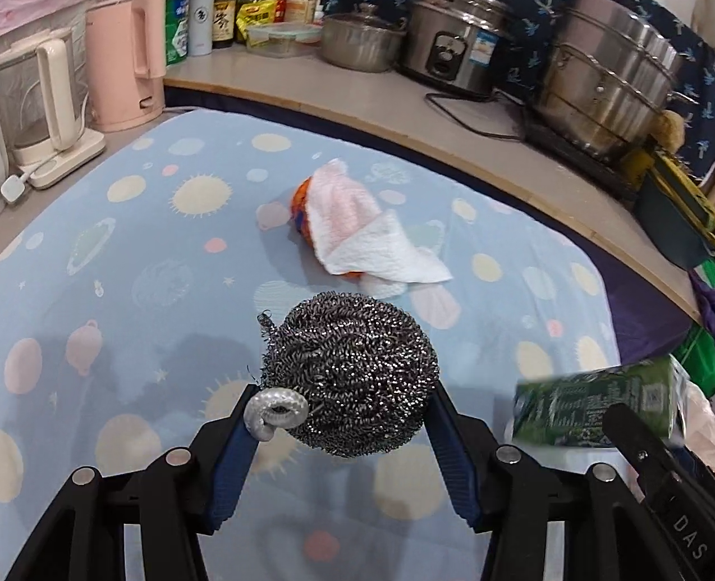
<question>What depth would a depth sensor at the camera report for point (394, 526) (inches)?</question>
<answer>roughly 6.8 inches</answer>
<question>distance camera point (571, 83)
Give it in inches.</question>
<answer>roughly 17.9 inches</answer>
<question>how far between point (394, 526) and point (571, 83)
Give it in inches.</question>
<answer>roughly 27.4 inches</answer>
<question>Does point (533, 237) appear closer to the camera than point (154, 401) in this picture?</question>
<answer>no</answer>
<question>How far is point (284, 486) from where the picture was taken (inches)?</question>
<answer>roughly 7.0 inches</answer>
